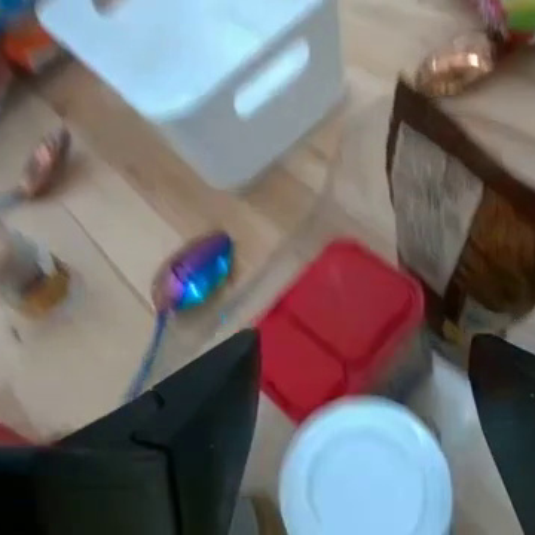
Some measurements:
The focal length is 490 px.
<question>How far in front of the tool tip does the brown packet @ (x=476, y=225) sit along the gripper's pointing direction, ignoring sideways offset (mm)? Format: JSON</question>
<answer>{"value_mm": 64}</answer>
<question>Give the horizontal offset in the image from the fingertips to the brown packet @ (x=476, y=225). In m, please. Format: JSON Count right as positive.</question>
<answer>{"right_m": 0.04}</answer>
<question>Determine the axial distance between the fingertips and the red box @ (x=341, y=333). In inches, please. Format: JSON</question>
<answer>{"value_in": 2}</answer>
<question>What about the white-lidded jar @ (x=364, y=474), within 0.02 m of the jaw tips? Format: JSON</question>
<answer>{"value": false}</answer>
